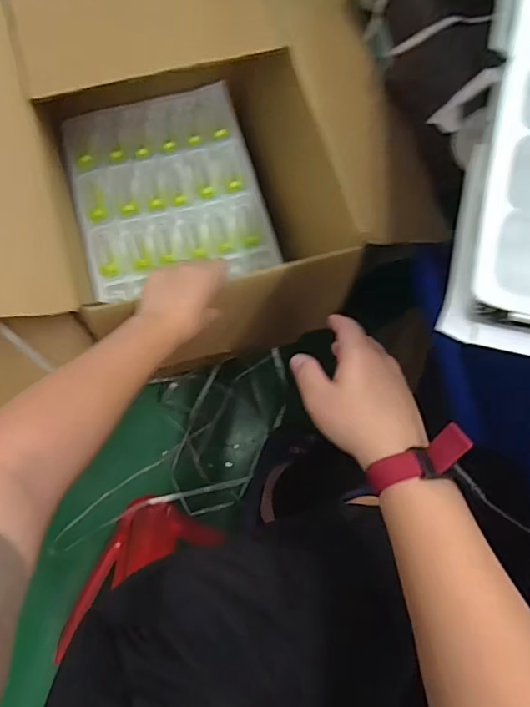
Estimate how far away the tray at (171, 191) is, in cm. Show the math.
Opposite edges: (190, 90), (235, 275)
Real size ≈ 34.4 cm
Size in the image = sqrt((235 - 190)^2 + (275 - 90)^2) = 190 px
Focal length ≈ 500 px
Depth = focal length * real size / size in the image = 500 * 34.4 / 190 = 90.5 cm
